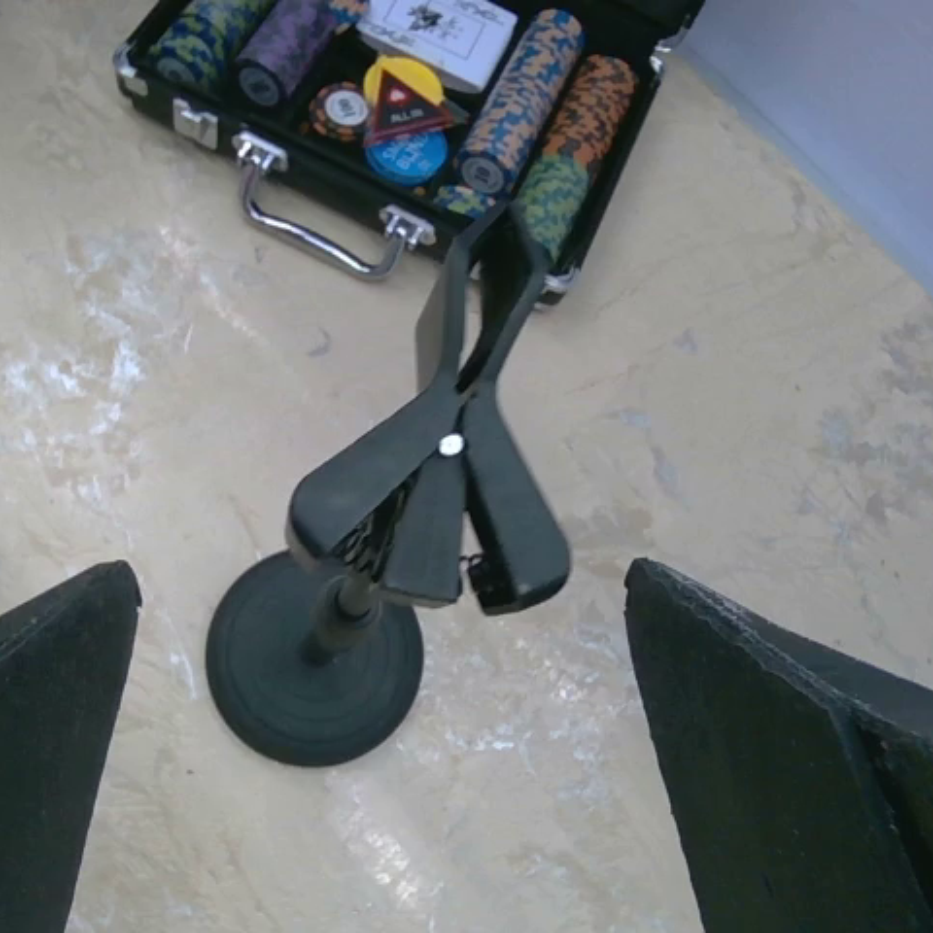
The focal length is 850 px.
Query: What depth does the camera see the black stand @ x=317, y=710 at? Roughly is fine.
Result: about 41 centimetres
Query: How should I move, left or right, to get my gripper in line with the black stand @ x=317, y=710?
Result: left
